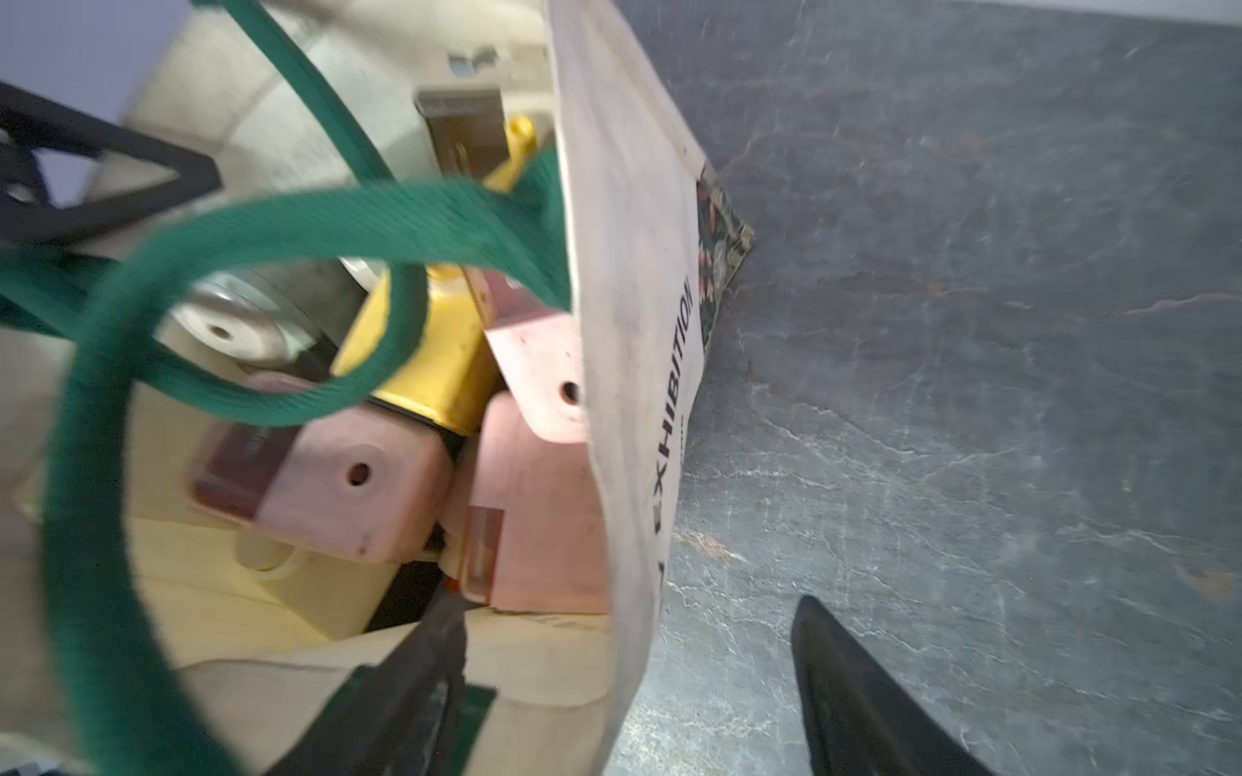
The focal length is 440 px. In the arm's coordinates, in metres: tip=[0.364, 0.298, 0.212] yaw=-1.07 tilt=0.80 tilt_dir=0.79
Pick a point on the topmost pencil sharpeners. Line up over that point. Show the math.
Topmost pencil sharpeners: at (348, 483)
Where the gripper would land: (710, 560)
Gap right in the picture ≈ -0.113 m
Gap up in the picture ≈ 0.032 m
Picture right, in the arm's axes = (cos(yaw), sin(yaw)) = (cos(-1.07), sin(-1.07)) = (0.480, -0.877)
Picture up, in the arm's axes = (-sin(yaw), cos(yaw)) = (0.877, 0.480)
Move = gap right × picture right + gap up × picture up = -0.113 × (0.480, -0.877) + 0.032 × (0.877, 0.480) = (-0.026, 0.114) m
New position = tip + move = (0.364, 0.298) + (-0.026, 0.114) = (0.338, 0.412) m
Length of the move = √((-0.026)² + 0.114²) = 0.117 m
Already lined up (within 0.02 m)? 0.117 ≥ 0.02, so no
